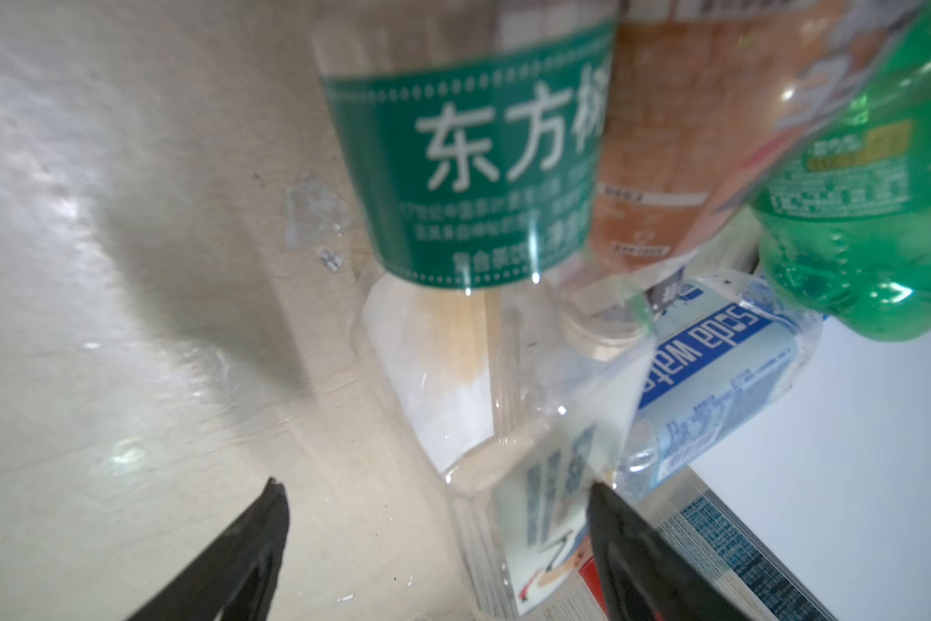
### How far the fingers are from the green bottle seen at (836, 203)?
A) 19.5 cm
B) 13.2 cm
B

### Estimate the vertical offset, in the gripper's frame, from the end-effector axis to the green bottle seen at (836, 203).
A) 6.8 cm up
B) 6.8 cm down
A

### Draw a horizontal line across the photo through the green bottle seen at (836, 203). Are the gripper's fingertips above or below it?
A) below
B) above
A

